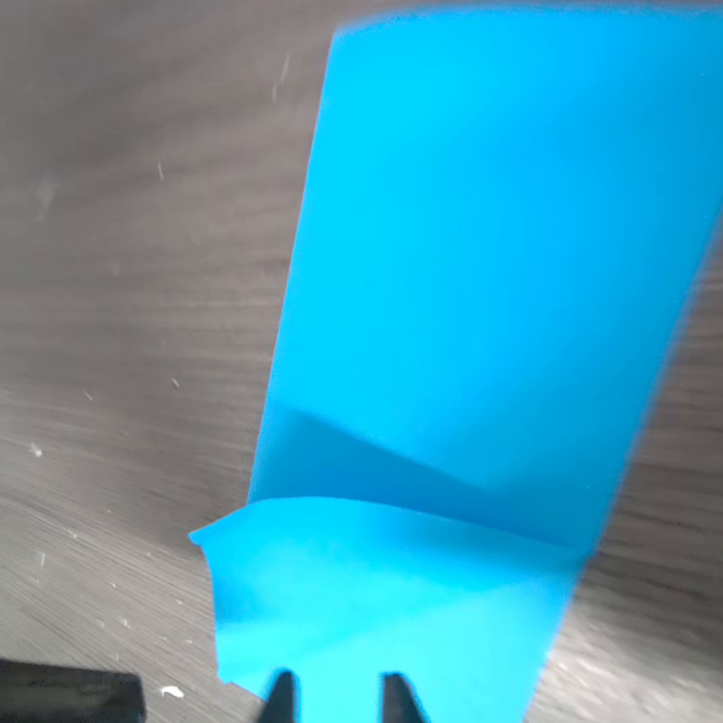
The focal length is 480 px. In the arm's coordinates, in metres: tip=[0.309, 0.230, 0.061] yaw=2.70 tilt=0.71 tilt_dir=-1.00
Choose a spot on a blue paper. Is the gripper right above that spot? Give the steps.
Blue paper: at (530, 140)
Going straight down, the gripper lands at: (435, 602)
Offset right in the picture ≈ 0.022 m
Offset up in the picture ≈ 0.106 m
Picture right, in the arm's axes = (cos(yaw), sin(yaw)) = (cos(2.70), sin(2.70)) = (-0.904, 0.427)
Picture up, in the arm's axes = (-sin(yaw), cos(yaw)) = (-0.427, -0.904)
Move = offset right × picture right + offset up × picture up = 0.022 × (-0.904, 0.427) + 0.106 × (-0.427, -0.904) = (-0.065, -0.086) m
Target = tip + move = (0.309, 0.230) + (-0.065, -0.086) = (0.244, 0.144) m
Distance to move = √((-0.065)² + (-0.086)²) = 0.108 m
Lined up (within 0.02 m)? 0.108 ≥ 0.02, so no
